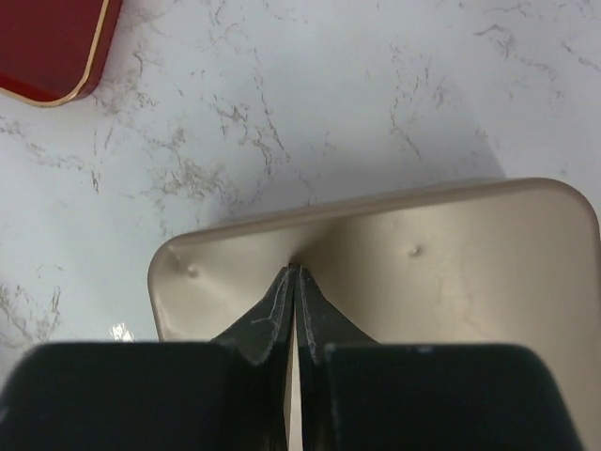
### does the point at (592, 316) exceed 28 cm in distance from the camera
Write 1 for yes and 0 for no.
0

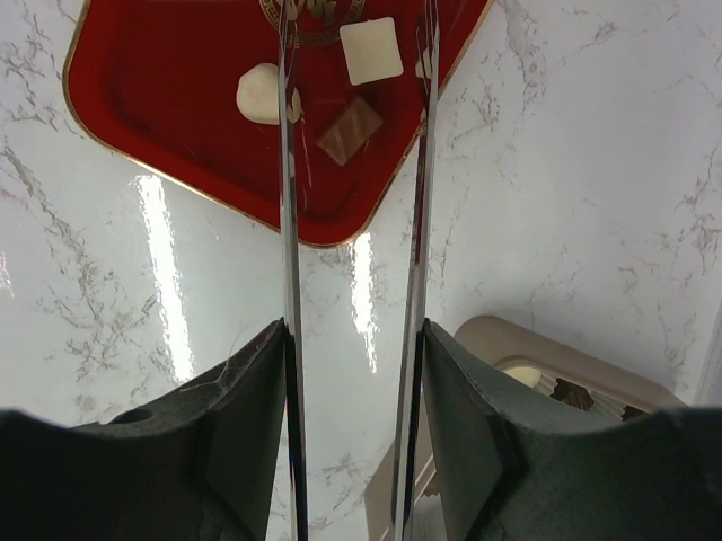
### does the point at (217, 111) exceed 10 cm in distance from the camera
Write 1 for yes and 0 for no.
1

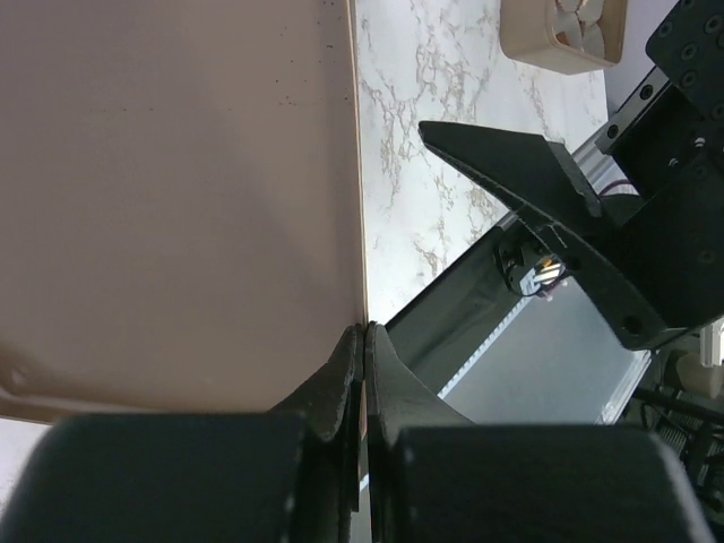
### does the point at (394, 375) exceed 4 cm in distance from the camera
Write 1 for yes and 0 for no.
1

